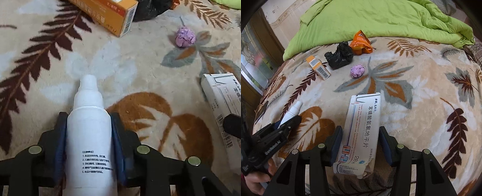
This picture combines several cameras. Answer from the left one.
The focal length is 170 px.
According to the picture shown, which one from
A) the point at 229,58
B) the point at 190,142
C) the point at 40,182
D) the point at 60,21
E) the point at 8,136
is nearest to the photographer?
the point at 40,182

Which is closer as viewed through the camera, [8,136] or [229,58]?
[8,136]

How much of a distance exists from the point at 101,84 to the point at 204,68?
0.14 meters

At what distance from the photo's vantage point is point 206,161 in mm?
133

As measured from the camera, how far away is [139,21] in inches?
8.83

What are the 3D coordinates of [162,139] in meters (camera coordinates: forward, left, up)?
(0.136, -0.036, -0.035)

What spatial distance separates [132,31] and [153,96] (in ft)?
0.32

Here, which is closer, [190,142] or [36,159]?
[36,159]

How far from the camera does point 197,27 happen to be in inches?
10.36

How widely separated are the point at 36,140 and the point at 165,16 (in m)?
0.25

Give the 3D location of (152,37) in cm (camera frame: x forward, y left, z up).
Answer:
(21.2, -4.4, 7.6)

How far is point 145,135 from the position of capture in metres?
0.13

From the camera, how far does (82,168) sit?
0.264 feet

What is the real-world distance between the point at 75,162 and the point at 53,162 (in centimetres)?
1.4

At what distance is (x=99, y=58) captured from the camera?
16.8cm

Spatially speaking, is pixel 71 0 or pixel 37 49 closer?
pixel 37 49

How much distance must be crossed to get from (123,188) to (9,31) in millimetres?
180

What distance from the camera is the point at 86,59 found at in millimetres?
162

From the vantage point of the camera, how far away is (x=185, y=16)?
270mm

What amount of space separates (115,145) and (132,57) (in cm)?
11.4

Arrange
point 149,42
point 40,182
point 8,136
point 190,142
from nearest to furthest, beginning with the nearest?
point 40,182 → point 8,136 → point 190,142 → point 149,42

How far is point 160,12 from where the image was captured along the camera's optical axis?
0.720 feet

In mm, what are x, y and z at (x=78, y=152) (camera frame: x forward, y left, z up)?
(86, 21, -30)
